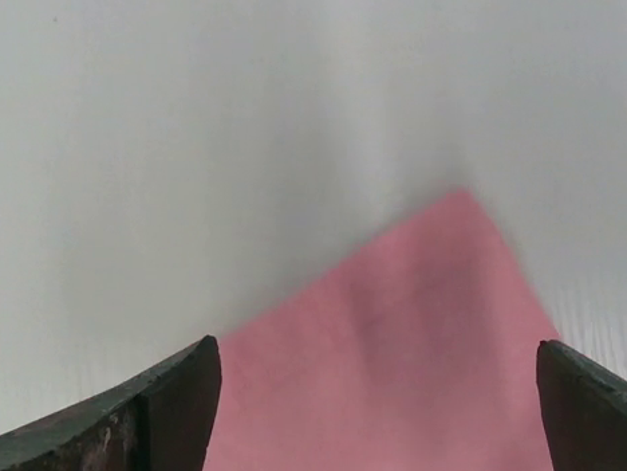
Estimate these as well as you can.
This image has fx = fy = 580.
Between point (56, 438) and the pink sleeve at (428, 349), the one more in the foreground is point (56, 438).
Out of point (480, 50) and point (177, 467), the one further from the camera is point (480, 50).
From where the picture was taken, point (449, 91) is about 0.20 m away.
